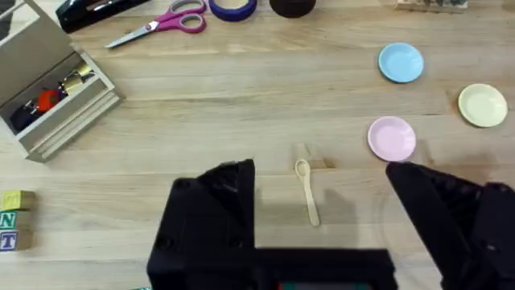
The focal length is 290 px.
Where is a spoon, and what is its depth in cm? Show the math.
Position in the image: (302, 169)
Edges: (300, 159), (316, 224)
Apparent size = √((316 − 300)² + (224 − 159)²) = 67 px
Actual size ≈ 11.1 cm
Depth = focal length × actual size ÷ apparent size = 290 × 11.1 ÷ 67 = 48.0 cm
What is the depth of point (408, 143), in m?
0.494
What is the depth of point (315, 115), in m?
0.520
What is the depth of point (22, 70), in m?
0.483
